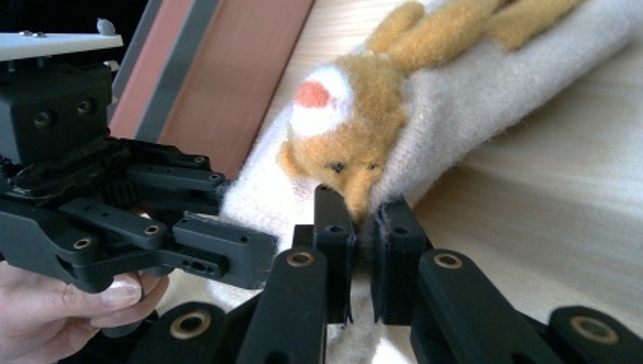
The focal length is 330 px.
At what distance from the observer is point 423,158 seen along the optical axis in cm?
9.3

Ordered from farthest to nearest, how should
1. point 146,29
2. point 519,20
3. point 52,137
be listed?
point 146,29 > point 52,137 > point 519,20

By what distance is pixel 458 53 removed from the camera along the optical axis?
9.6 cm

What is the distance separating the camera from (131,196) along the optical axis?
0.554ft

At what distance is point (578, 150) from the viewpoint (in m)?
0.120

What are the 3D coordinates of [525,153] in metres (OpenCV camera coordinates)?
(0.083, -0.012, 0.132)

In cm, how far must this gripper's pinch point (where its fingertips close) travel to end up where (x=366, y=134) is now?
2.7

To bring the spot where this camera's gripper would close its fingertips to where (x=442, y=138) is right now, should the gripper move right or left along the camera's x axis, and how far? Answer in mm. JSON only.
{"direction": "right", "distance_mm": 26}

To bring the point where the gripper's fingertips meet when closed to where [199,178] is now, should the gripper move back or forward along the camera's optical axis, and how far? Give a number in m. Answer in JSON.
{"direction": "forward", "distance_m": 0.052}

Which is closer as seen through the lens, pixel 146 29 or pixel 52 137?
pixel 52 137

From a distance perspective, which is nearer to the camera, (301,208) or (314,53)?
(301,208)

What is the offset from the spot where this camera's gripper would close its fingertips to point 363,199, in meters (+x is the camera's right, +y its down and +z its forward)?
(0.003, -0.004, -0.020)

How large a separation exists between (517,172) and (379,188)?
0.075 metres

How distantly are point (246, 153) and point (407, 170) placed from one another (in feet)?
0.687

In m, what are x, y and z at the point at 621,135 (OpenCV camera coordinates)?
(0.104, -0.016, 0.113)

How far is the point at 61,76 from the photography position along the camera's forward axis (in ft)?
0.480

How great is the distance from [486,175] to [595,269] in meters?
0.050

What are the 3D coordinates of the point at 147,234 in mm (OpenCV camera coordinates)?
(-64, 19, 122)

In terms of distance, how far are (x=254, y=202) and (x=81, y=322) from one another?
0.139 meters

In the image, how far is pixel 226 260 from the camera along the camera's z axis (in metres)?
0.127

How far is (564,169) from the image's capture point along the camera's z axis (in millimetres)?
121

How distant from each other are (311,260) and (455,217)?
9.7 centimetres

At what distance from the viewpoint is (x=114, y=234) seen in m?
0.127

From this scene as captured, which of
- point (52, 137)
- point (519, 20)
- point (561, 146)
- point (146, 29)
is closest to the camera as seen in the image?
point (519, 20)

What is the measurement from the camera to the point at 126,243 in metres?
0.126

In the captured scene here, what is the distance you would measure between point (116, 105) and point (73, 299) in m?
0.285

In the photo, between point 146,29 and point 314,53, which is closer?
point 314,53
